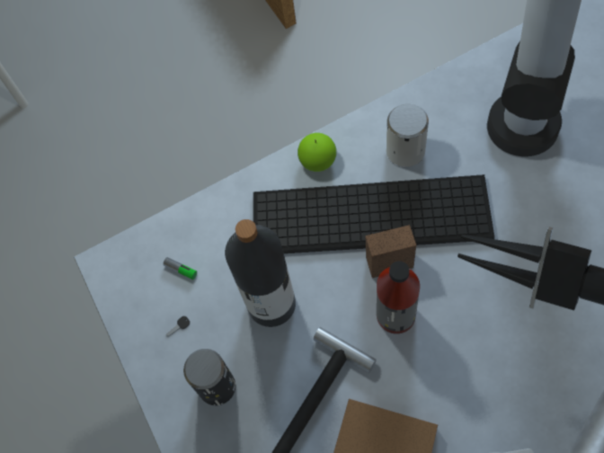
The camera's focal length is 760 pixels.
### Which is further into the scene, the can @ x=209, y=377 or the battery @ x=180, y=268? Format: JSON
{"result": "battery"}

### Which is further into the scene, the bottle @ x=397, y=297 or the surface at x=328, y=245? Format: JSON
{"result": "surface at x=328, y=245"}

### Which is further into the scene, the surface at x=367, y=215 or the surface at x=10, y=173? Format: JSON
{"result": "surface at x=10, y=173"}

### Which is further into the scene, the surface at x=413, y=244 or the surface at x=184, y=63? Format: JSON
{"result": "surface at x=184, y=63"}

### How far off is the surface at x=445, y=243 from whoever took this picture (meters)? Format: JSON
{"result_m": 1.39}

